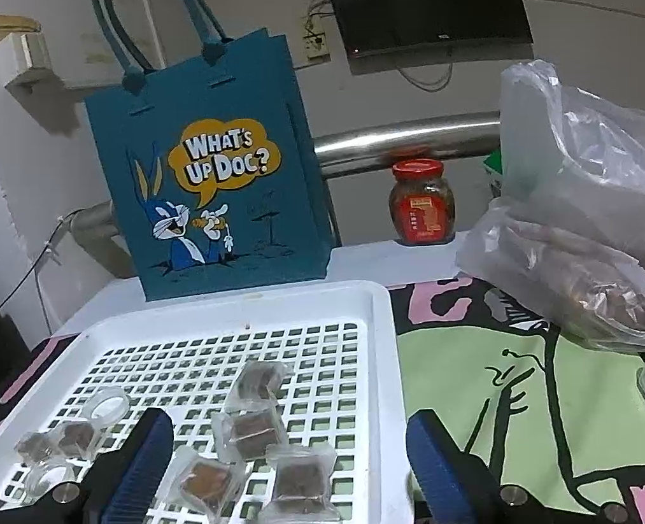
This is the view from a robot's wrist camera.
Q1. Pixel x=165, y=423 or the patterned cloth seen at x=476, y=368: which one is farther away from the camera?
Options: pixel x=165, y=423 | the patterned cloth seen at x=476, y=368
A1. the patterned cloth seen at x=476, y=368

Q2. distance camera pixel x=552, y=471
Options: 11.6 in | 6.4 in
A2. 6.4 in

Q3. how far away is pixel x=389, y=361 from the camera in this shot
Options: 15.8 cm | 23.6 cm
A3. 23.6 cm

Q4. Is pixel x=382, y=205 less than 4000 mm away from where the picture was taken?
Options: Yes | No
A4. Yes

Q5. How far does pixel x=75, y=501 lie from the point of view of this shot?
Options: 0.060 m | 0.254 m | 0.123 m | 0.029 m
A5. 0.060 m

